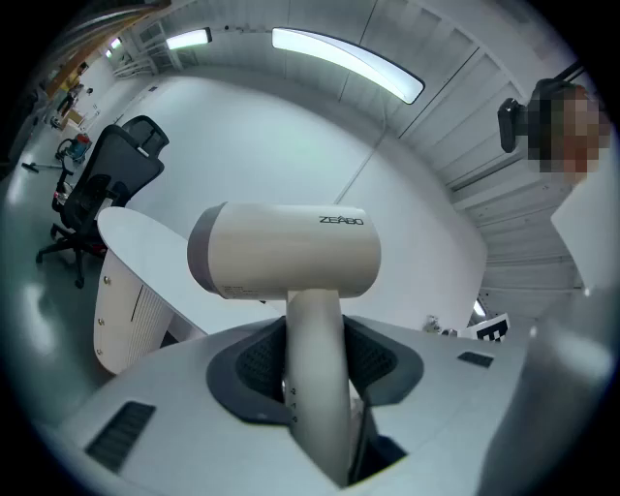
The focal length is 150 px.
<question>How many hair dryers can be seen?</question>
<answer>There is one hair dryer.</answer>
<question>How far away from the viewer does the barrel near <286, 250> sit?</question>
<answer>0.094 meters.</answer>
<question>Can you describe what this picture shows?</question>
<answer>A gripper's dark jaws hold a pale hair dryer in a white-walled room, with an office chair on the left and a person whose face is pixelated at the upper right.</answer>
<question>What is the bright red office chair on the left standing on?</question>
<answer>The office chair is black rather than bright red, and it stands on a shiny grey-green floor.</answer>
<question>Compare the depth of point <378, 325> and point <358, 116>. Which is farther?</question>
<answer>Point <358, 116>.</answer>
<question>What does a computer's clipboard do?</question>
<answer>It temporarily holds text or other data that you copy or cut so you can paste it elsewhere.</answer>
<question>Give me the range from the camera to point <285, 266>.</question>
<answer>0.094 meters.</answer>
